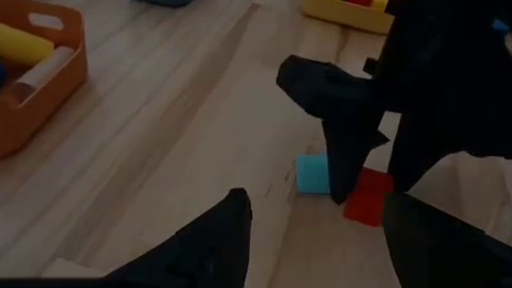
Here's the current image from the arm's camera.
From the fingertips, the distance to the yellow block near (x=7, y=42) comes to 346 mm.
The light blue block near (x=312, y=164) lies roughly 183 mm from the fingertips.
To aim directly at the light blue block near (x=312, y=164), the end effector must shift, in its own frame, down.
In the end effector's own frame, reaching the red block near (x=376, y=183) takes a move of 54 mm right, 60 mm down and 143 mm forward.
